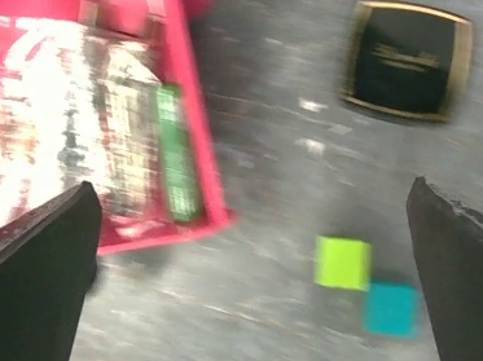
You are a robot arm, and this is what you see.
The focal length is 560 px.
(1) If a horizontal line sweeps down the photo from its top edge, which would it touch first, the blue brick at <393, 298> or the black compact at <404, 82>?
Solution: the black compact
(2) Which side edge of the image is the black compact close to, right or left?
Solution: right
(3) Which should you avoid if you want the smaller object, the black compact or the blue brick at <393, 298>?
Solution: the black compact
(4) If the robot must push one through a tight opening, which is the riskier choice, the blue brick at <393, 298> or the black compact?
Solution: the black compact
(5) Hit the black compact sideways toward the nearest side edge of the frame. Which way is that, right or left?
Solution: right
